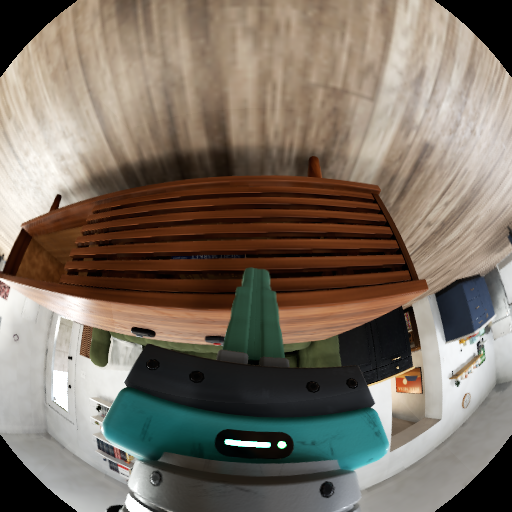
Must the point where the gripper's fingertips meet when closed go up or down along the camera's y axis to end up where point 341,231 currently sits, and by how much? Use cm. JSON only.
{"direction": "up", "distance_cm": 5.6}

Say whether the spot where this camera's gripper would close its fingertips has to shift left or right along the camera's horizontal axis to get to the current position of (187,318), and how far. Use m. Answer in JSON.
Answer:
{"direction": "left", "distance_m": 0.093}

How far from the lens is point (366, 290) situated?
205 millimetres

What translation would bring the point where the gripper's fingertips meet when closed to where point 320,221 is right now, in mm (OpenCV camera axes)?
(103, -74, 118)

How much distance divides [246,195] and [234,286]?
0.552 feet

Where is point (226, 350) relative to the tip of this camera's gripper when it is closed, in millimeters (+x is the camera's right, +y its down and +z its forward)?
(-12, 20, -98)

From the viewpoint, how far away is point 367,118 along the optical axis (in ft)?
1.101

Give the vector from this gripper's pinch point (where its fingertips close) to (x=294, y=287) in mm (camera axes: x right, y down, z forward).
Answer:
(46, 19, 51)

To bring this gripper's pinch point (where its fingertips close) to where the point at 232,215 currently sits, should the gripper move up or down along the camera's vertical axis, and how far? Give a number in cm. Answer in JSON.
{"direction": "up", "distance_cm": 8.0}

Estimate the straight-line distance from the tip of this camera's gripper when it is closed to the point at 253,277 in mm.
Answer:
22

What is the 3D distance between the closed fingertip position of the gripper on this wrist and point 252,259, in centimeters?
7.2

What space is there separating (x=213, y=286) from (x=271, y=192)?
187mm

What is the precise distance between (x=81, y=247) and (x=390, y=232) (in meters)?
0.585

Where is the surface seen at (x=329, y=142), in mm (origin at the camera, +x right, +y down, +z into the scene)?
(198, -306, 416)

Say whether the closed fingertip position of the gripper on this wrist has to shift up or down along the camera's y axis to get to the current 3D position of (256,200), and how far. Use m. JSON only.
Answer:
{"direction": "up", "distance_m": 0.108}

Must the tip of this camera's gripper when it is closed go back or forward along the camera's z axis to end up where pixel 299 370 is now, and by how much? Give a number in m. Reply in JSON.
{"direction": "back", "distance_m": 0.112}

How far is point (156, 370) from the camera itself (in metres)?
0.046

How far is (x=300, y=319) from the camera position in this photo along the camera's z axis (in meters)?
0.252

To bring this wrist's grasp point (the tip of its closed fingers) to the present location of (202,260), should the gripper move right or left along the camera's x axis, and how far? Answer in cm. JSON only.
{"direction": "left", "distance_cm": 6.9}

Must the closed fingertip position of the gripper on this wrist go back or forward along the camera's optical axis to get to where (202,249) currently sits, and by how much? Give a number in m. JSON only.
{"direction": "forward", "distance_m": 0.078}
